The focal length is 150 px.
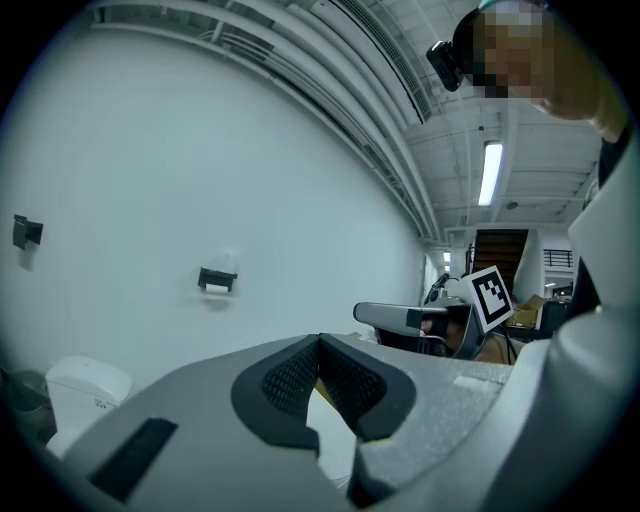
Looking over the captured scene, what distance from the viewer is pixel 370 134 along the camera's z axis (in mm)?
1296

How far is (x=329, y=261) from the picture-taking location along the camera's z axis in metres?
1.25

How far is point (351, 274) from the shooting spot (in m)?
1.47

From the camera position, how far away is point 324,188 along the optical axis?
120.9 centimetres

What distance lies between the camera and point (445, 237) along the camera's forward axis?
315.8 cm

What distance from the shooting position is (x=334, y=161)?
4.266ft

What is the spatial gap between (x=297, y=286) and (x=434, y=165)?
2439mm

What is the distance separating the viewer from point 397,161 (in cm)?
143.3

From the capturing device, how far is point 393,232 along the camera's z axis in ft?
7.32

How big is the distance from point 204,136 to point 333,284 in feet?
4.54

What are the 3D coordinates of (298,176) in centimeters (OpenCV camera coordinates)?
(-15.6, -58.7, 103.2)

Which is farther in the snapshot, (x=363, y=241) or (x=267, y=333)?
(x=363, y=241)

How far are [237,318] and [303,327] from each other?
1.641 ft

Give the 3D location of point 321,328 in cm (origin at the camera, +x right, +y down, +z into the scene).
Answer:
(1.5, 61.0, 119.2)

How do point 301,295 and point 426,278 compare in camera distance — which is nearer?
point 301,295

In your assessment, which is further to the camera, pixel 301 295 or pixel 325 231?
pixel 325 231

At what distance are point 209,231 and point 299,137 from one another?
986 mm

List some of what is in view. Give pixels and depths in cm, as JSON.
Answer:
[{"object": "holder", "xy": [217, 279], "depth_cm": 68.8}]
